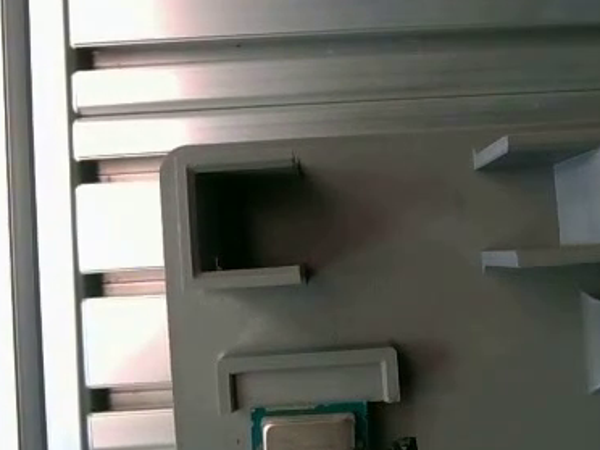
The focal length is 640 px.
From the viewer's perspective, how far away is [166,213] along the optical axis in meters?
0.223

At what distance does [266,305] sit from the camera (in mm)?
219

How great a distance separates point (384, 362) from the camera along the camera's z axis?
205mm

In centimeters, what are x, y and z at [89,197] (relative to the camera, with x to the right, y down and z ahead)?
(-7.4, -1.0, 22.9)

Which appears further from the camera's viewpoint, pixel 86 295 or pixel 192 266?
pixel 86 295

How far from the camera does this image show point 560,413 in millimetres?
213

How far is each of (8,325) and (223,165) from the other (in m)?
0.104

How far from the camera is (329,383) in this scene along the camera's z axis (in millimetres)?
207

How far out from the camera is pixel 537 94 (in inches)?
8.88

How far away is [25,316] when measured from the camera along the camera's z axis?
0.757ft

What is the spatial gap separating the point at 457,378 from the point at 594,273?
0.195 feet

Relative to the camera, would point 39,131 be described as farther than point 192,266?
Yes

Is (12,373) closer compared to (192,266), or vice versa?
(192,266)

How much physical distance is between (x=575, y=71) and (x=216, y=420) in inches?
6.94

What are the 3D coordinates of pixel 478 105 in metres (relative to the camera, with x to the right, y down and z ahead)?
(0.064, -0.043, 0.226)

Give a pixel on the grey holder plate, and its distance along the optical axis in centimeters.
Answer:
(470, 362), 21.5 centimeters

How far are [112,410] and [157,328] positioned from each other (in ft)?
0.111

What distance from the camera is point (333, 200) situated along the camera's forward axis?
21.9cm
